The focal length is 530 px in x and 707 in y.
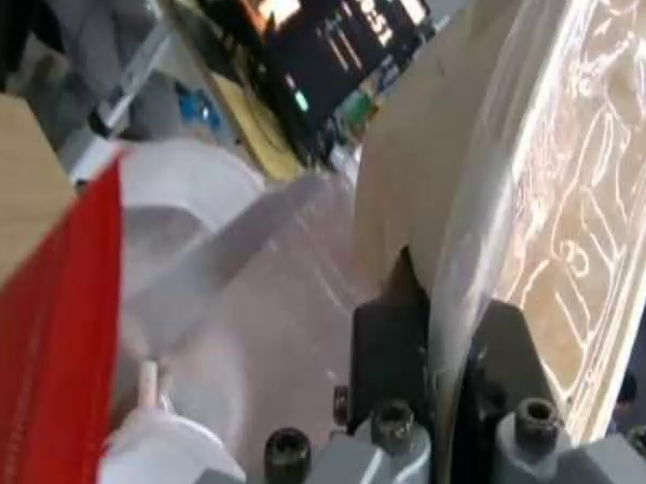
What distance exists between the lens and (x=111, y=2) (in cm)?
154.0

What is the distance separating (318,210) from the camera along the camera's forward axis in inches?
12.62

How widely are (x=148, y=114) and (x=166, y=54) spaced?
1.077 ft

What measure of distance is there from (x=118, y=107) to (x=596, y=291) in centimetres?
141.8

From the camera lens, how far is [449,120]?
13.5 centimetres

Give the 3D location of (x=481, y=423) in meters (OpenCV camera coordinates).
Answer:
(0.031, 0.027, 0.099)

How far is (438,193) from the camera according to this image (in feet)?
0.434

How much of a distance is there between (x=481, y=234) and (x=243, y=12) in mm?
1293

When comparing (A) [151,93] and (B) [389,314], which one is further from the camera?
(A) [151,93]

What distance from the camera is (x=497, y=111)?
0.114m

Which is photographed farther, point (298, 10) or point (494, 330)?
point (298, 10)

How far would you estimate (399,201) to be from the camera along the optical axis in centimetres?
14.9

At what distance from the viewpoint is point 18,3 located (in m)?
1.374

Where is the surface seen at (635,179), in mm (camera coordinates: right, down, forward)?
(109, -17, 173)

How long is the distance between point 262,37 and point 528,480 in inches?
50.61

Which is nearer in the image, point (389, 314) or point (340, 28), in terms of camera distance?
point (389, 314)

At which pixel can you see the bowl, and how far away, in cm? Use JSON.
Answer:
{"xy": [599, 177], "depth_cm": 17.0}

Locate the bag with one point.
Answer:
(27, 392)

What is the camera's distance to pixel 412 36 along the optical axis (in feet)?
3.988
